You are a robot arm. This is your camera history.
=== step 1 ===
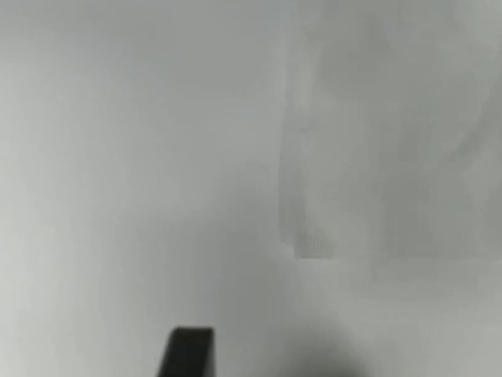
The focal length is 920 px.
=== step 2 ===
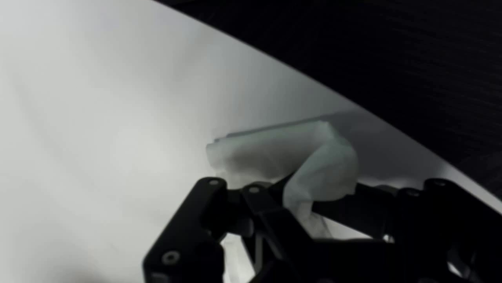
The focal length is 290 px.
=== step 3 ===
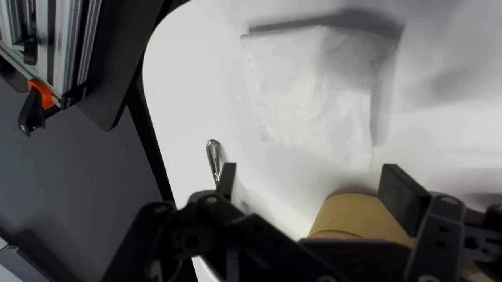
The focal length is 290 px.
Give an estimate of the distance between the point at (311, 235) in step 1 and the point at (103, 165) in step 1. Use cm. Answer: approximately 7cm
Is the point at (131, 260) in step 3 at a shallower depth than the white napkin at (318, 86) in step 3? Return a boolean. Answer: true
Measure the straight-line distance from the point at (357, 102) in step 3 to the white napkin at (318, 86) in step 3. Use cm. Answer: approximately 3cm
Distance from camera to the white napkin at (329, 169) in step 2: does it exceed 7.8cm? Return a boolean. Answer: true
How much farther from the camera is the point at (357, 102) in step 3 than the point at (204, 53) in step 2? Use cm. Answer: 7cm
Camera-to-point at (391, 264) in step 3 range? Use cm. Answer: approximately 8cm
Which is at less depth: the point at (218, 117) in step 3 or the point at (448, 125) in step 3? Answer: the point at (448, 125) in step 3
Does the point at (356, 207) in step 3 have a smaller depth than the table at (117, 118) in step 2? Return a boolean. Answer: false
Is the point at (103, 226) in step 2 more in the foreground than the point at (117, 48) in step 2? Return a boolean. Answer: false
